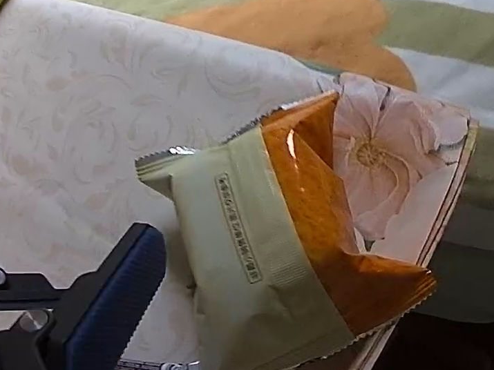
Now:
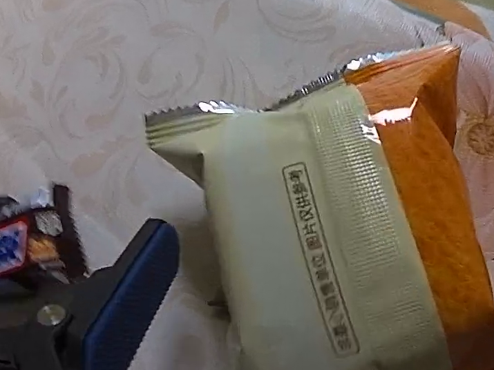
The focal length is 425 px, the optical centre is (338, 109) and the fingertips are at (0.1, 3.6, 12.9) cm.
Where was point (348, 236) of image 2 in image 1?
[252, 212]
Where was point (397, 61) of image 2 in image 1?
[296, 107]
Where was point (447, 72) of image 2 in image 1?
[323, 111]
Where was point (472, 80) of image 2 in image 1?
[359, 113]
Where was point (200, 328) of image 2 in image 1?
[182, 305]
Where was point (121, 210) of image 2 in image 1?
[123, 229]
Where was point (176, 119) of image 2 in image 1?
[155, 160]
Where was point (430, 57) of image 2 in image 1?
[318, 102]
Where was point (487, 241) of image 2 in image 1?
[374, 225]
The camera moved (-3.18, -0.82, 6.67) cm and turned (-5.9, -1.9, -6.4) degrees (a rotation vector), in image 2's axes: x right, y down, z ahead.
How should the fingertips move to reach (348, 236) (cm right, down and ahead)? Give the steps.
In image 1: (252, 212)
Lens distortion: too large to triangulate
Depth by eye ≈ 8.6 cm
Right of the camera = (x - centre x) · depth / focal length = (348 - 338) · 8.6 / 425 = 0.2 cm
Down from the camera = (y - centre y) · depth / focal length = (236 - 109) · 8.6 / 425 = 2.6 cm
Offset = (right, down, depth) - fingertips = (0.2, 2.6, 8.6) - (0.1, 3.6, 12.9) = (0.1, -1.0, -4.3) cm
Between the fingers? no
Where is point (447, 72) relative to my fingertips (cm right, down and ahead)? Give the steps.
In image 1: (323, 111)
Lens distortion: small
Corrected for the turn = (323, 111) rotated by (5.9, 1.9, 6.4) degrees = (339, 66)
Parallax in x = 339 - 447 = -108 px
Pixels from centre = 339 - 338 = 1 px
Depth = (focal length · move right - pixels from centre · move ahead) / parallax = (425 · (-3.18) - 1 · 6.67) / (-108) = (-1351.5 - 6.67) / (-108) = -1358.17 / (-108) = 12.6 cm
Right of the camera = (x - centre x) · depth / focal length = (447 - 338) · 12.6 / 425 = 3.2 cm
Down from the camera = (y - centre y) · depth / focal length = (72 - 109) · 12.6 / 425 = -1.1 cm
Offset = (right, down, depth) - fingertips = (3.2, -1.1, 12.6) - (0.1, 3.6, 12.9) = (3.1, -4.7, -0.3) cm
Between the fingers? no
